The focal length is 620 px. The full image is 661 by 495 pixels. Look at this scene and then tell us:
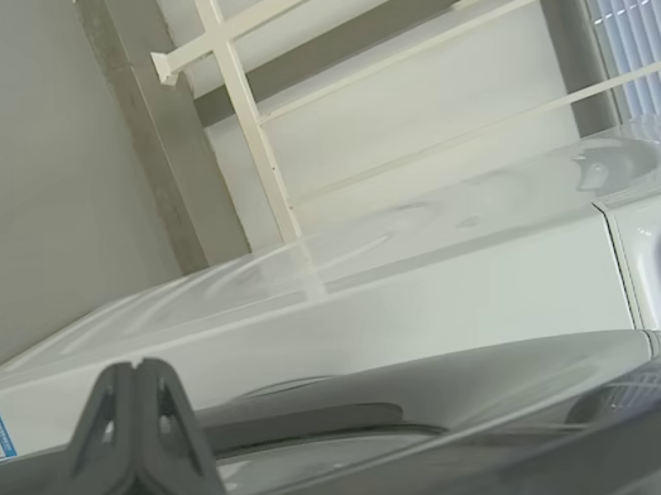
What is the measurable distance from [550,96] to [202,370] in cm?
90.5

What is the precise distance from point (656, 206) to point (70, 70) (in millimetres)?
1001

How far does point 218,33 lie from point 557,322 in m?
0.86

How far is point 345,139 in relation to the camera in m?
1.25

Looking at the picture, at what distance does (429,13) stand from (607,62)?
29.3 centimetres

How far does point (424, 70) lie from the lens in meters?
1.20

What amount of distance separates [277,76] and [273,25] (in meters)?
0.09

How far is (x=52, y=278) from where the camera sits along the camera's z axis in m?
0.89

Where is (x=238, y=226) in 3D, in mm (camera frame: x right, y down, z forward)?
(-200, -46, 1368)

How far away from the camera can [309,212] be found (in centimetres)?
129.7

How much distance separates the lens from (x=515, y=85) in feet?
3.91

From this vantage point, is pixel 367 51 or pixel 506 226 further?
pixel 367 51

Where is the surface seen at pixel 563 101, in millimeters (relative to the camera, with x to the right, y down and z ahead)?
(370, -240, 1165)

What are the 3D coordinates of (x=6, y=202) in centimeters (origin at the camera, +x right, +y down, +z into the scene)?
(-47.1, -6.9, 84.0)

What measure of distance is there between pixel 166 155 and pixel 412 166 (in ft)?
1.52

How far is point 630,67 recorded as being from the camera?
115.9cm

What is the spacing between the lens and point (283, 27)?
3.896 feet

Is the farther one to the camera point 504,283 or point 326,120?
point 326,120

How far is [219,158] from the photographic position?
4.392 ft

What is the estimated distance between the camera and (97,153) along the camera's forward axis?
1.11 m
